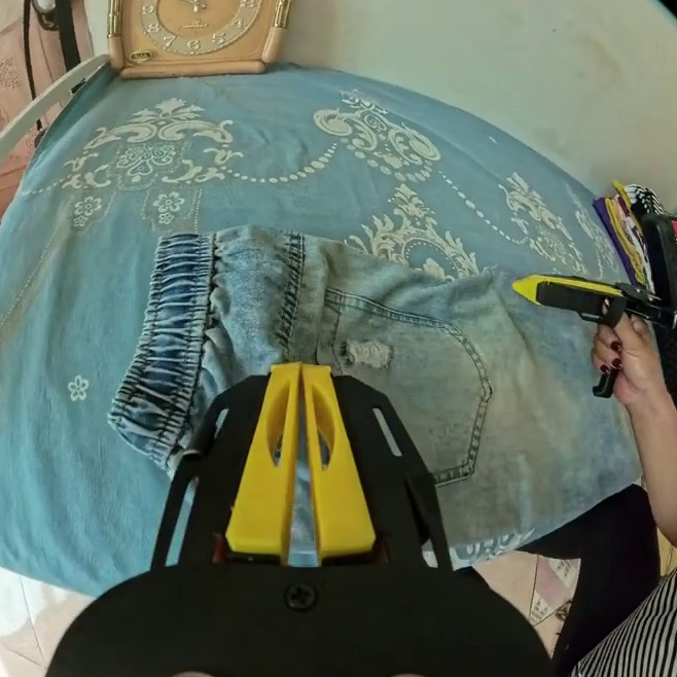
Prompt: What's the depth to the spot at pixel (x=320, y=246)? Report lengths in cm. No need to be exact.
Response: 28 cm

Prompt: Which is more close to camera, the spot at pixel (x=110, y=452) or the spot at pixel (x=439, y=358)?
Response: the spot at pixel (x=110, y=452)

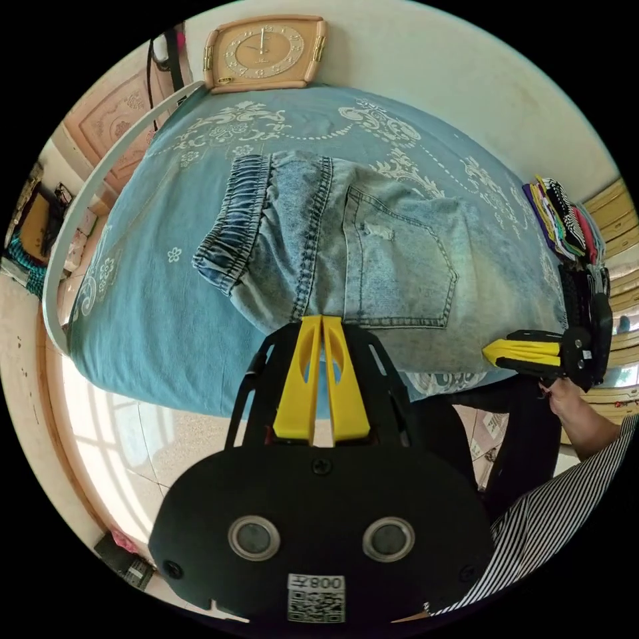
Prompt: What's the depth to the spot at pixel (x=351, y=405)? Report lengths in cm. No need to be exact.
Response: 7 cm

